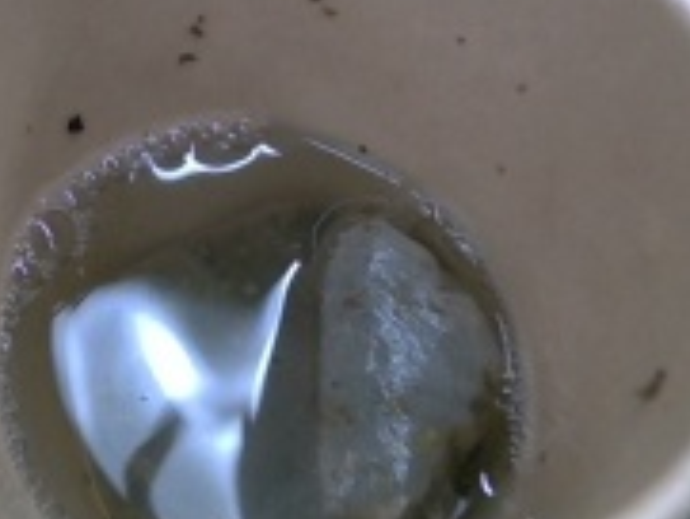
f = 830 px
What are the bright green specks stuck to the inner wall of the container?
The specks are dark brown, not green.

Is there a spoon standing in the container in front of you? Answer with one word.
No

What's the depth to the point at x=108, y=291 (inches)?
5.1

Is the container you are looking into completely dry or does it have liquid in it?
It has some liquid in it.

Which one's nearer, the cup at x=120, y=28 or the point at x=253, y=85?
cup at x=120, y=28

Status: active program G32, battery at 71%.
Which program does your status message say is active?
G32

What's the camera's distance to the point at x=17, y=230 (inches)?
4.6

